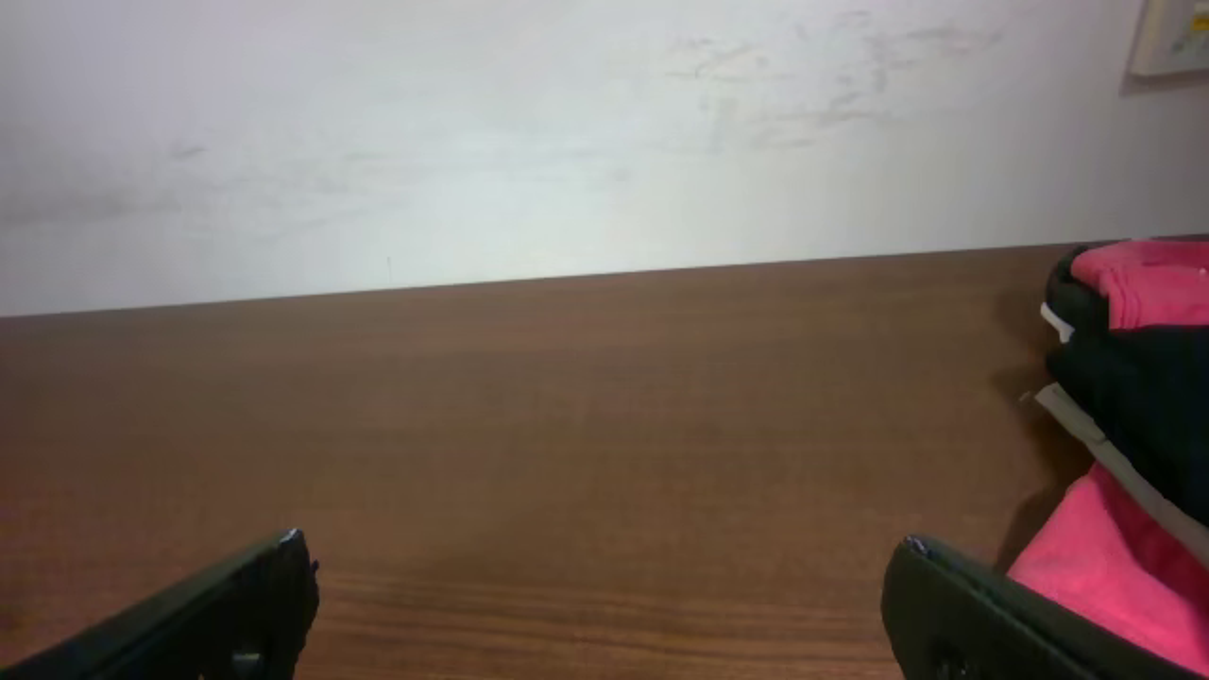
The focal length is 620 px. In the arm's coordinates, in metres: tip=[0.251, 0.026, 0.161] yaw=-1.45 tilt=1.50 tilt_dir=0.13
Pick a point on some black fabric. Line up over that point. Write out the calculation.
Black fabric: at (1077, 301)
Spot straight below the gripper: below the image
Gap right in the image ≈ 0.290 m
Gap up in the image ≈ 0.289 m
Image right, in the arm's axes = (cos(yaw), sin(yaw)) = (cos(-1.45), sin(-1.45)) = (0.121, -0.993)
Image up, in the arm's axes = (-sin(yaw), cos(yaw)) = (0.993, 0.121)
Move = gap right × image right + gap up × image up = 0.290 × (0.121, -0.993) + 0.289 × (0.993, 0.121) = (0.322, -0.253) m
Target = tip + move = (0.251, 0.026) + (0.322, -0.253) = (0.573, -0.227) m
Distance to move = √(0.322² + (-0.253)²) = 0.410 m
Lined up before the move (within 0.02 m)? 0.410 ≥ 0.02, so no
